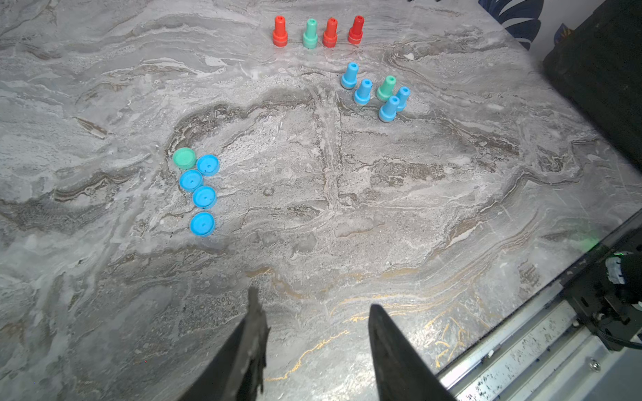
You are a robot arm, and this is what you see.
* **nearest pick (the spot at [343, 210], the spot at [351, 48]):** the spot at [343, 210]
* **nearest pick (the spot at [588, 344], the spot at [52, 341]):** the spot at [52, 341]
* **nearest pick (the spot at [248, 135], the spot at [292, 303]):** the spot at [292, 303]
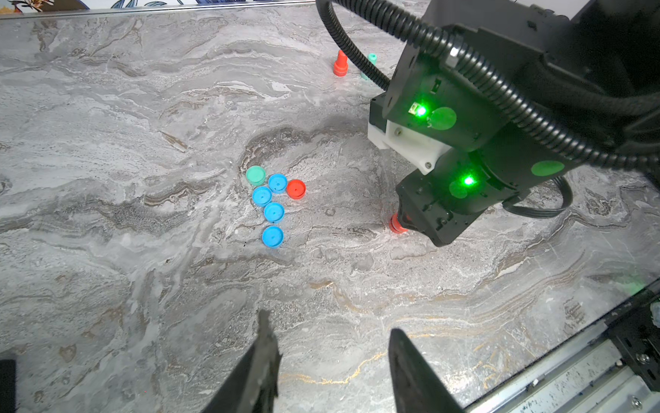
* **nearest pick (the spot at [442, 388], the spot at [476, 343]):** the spot at [442, 388]
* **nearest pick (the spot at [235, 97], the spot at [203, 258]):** the spot at [203, 258]
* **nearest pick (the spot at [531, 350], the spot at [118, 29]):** the spot at [531, 350]
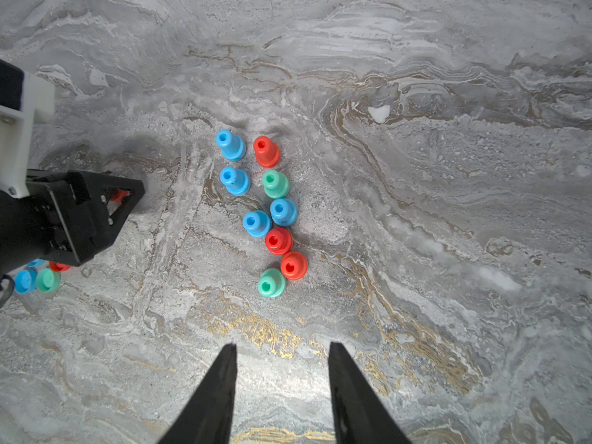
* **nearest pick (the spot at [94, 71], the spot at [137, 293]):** the spot at [137, 293]
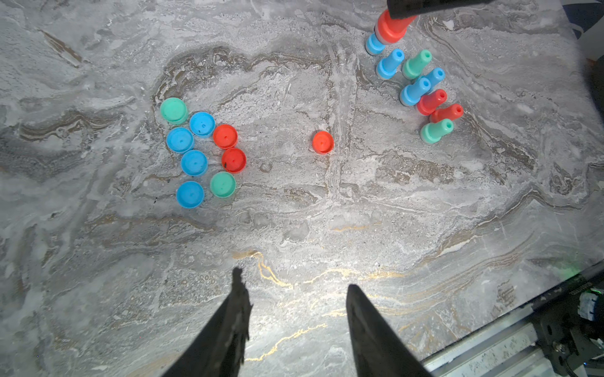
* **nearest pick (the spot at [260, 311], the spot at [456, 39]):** the spot at [260, 311]
